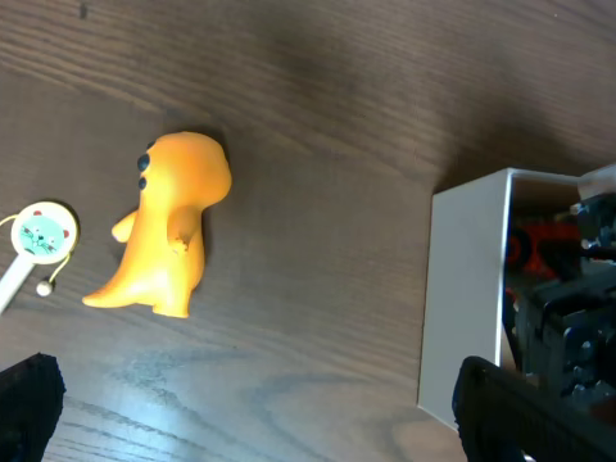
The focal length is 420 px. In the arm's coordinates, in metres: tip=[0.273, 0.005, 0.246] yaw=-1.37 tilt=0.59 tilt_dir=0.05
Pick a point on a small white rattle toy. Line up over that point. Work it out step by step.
Small white rattle toy: at (45, 226)
Spot straight below the gripper: (218, 311)
Offset right in the image ≈ -0.141 m
Offset up in the image ≈ 0.066 m
Image right, in the arm's axes = (cos(yaw), sin(yaw)) = (cos(-1.37), sin(-1.37)) = (0.199, -0.980)
Image up, in the arm's axes = (-sin(yaw), cos(yaw)) = (0.980, 0.199)
Move = offset right * image right + offset up * image up = -0.141 * (0.199, -0.980) + 0.066 * (0.980, 0.199) = (0.037, 0.151) m
New position = tip + move = (0.273, 0.005) + (0.037, 0.151) = (0.310, 0.156) m
Distance to move = sqrt(0.037^2 + 0.151^2) = 0.155 m
Lined up before the move (within 0.02 m)? 0.155 >= 0.02, so no
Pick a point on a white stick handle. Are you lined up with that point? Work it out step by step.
White stick handle: at (19, 270)
Spot straight below the gripper: (218, 311)
Offset right in the image ≈ -0.158 m
Offset up in the image ≈ 0.030 m
Image right, in the arm's axes = (cos(yaw), sin(yaw)) = (cos(-1.37), sin(-1.37)) = (0.199, -0.980)
Image up, in the arm's axes = (-sin(yaw), cos(yaw)) = (0.980, 0.199)
Move = offset right * image right + offset up * image up = -0.158 * (0.199, -0.980) + 0.030 * (0.980, 0.199) = (-0.002, 0.161) m
New position = tip + move = (0.273, 0.005) + (-0.002, 0.161) = (0.271, 0.166) m
Distance to move = sqrt((-0.002)^2 + 0.161^2) = 0.161 m
Lined up (within 0.02 m)? 0.161 >= 0.02, so no
